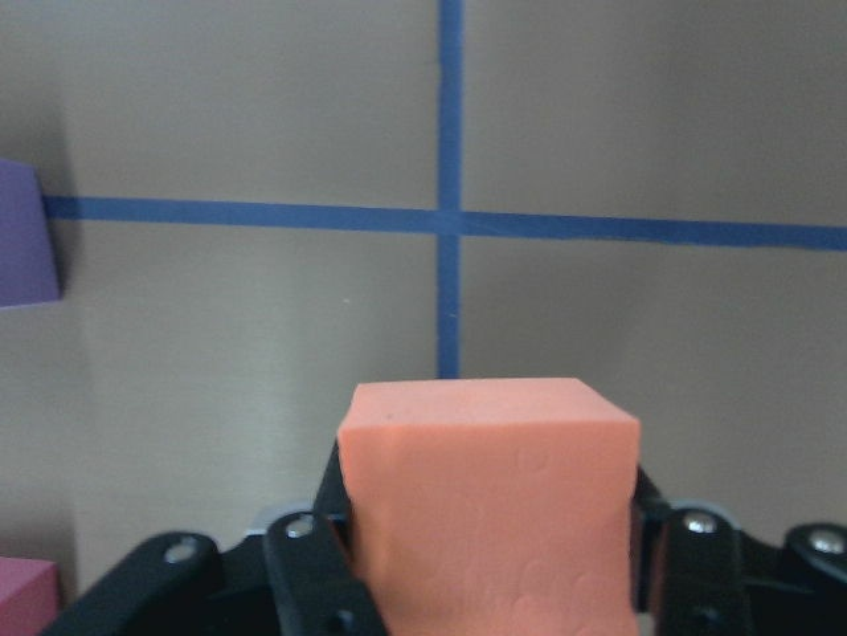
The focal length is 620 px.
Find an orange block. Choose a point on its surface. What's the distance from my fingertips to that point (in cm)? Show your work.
Where the fingertips would meet: pixel (478, 466), depth ~ 15.9 cm
Orange block: pixel (490, 486), depth ~ 12.3 cm
Forward = object depth - fingertip depth = 12.3 - 15.9 = -3.6 cm
Right of the fingertips ~ 0.0 cm
Down from the fingertips ~ -0.5 cm
Total distance = sqrt(forward**2 + right**2 + down**2) = sqrt((-3.6)**2 + 0.0**2 + (-0.5)**2) = 3.6 cm
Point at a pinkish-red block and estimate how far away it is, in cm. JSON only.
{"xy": [28, 579], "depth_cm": 27.7}
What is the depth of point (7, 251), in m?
0.247
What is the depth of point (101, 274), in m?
0.272
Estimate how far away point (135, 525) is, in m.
0.284
